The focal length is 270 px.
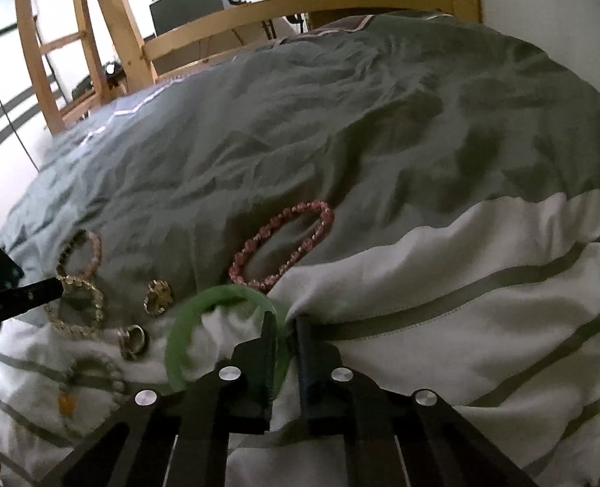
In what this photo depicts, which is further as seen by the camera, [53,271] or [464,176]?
[53,271]

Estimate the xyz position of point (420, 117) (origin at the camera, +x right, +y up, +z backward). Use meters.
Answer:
(0.110, 0.115, -0.211)

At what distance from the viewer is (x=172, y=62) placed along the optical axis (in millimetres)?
1519

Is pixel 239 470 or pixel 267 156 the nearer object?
pixel 239 470

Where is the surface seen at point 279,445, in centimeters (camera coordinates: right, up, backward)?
(-0.7, -8.3, -8.9)

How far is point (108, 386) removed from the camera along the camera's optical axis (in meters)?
0.124

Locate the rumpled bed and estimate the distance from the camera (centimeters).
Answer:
(375, 148), 19.6 centimeters

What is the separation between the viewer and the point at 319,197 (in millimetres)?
185

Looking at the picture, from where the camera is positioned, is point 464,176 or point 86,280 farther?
point 86,280

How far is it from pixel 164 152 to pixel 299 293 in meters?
0.267

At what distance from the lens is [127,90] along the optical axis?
730mm

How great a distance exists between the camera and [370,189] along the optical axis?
173 millimetres

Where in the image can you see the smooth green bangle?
(200,311)

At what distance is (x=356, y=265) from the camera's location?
4.97 inches

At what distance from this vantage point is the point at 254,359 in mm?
89

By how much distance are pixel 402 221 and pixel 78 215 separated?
32.8 cm

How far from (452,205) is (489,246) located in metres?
0.041

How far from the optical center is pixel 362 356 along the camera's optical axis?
0.357 ft

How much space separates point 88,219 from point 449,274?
336mm
